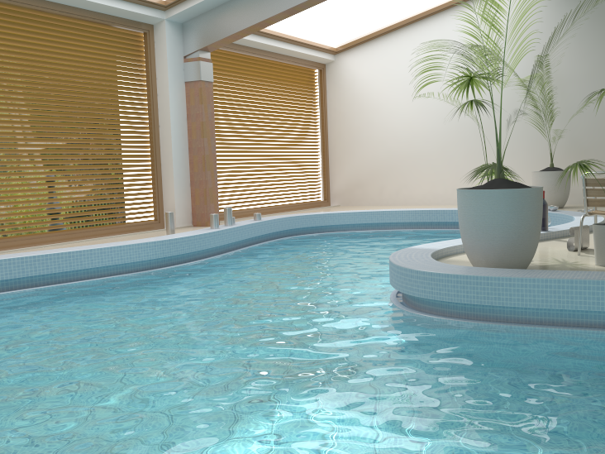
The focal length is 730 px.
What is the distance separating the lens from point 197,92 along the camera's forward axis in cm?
1111

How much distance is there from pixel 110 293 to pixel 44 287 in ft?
3.08

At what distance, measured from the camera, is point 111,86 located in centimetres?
1054

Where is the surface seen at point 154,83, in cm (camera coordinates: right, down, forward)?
(-217, -212, 1097)

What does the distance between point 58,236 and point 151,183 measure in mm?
2158

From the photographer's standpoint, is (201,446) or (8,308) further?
(8,308)

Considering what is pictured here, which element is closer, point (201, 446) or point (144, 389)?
point (201, 446)

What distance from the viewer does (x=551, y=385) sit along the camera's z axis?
3.54 metres

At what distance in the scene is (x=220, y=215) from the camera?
1239 cm

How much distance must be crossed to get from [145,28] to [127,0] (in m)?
0.70

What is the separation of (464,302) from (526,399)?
67.4 inches

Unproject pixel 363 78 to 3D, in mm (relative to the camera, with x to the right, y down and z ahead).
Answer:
(1260, -3060, 15134)

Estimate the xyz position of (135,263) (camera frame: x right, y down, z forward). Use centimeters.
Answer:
(-186, 41, 835)

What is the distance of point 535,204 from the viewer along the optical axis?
5388 mm

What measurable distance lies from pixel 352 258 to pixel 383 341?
422cm

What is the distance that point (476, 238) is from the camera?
547 centimetres

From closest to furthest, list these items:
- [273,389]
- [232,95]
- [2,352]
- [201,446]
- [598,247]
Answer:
[201,446], [273,389], [2,352], [598,247], [232,95]

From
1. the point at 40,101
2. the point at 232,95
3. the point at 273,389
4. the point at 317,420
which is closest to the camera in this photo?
the point at 317,420

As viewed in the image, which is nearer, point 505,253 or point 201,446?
point 201,446

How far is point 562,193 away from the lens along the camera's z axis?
1226 centimetres

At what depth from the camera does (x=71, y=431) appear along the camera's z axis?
128 inches

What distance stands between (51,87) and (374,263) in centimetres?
484

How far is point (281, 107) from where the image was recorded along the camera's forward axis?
14591mm
